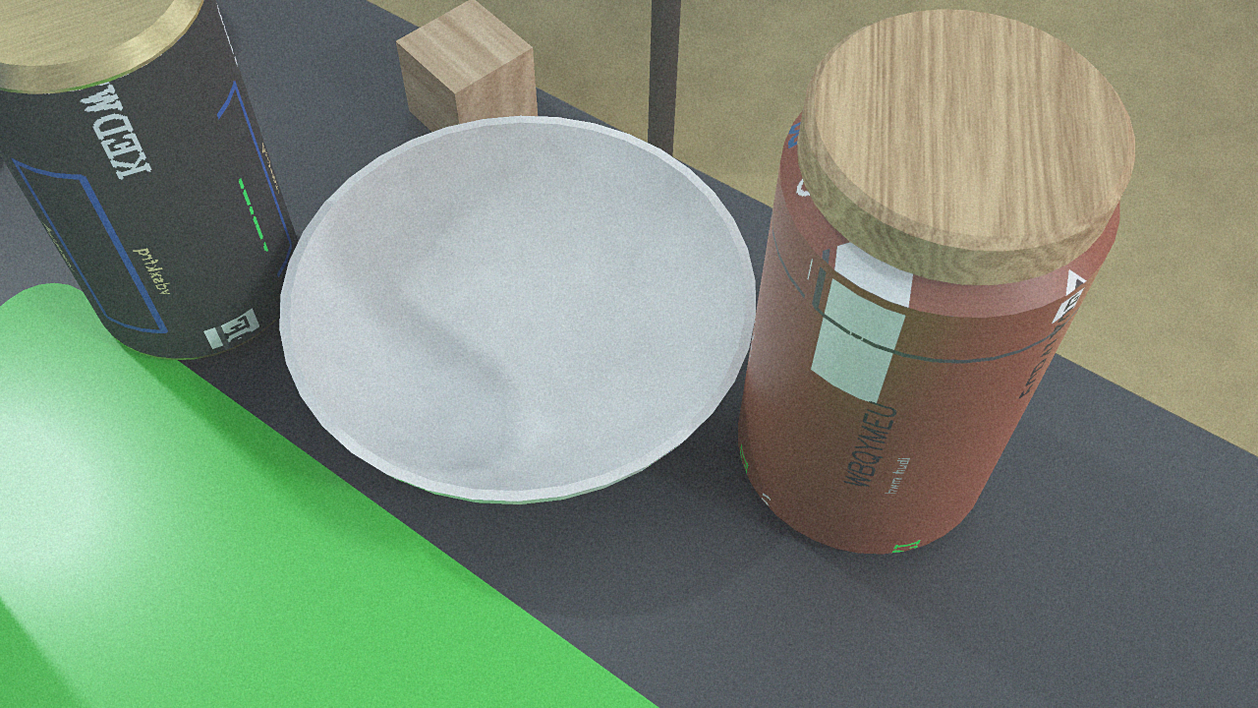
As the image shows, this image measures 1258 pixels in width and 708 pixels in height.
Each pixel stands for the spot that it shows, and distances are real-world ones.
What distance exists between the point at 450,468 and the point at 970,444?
0.473 ft

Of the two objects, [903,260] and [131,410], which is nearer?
[903,260]

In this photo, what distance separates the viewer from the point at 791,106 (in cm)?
141.9

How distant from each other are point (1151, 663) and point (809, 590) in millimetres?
94

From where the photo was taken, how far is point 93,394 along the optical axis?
381 millimetres

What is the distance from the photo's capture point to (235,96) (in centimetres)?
33.2

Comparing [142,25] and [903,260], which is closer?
[903,260]

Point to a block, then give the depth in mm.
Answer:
(467,69), 414 mm

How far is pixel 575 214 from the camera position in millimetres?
408

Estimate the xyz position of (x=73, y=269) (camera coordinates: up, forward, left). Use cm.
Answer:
(2.4, 35.8, 16.0)

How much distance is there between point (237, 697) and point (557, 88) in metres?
1.173

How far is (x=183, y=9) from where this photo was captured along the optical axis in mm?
301

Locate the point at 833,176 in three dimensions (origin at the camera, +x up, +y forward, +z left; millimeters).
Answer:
(35, 248, -41)

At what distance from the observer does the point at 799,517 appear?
13.57 inches

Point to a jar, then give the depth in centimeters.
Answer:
(923, 268), 24.7 centimeters

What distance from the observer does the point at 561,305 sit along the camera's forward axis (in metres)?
0.396

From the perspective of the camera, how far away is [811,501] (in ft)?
1.097

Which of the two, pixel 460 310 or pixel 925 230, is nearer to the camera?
pixel 925 230

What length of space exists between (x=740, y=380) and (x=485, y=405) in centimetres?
7.9
